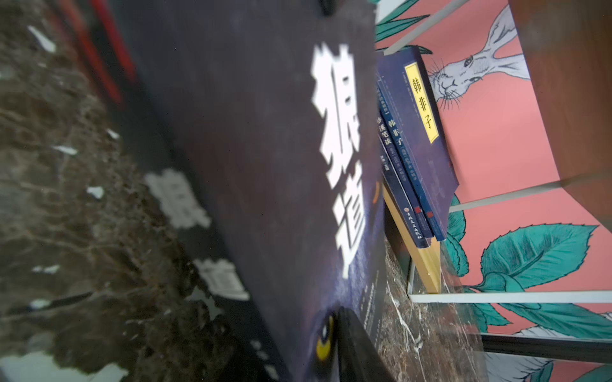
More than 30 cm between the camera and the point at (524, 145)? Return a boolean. True
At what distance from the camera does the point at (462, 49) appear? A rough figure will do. Approximately 42 cm
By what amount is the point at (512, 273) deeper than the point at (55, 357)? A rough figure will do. Approximately 47 cm
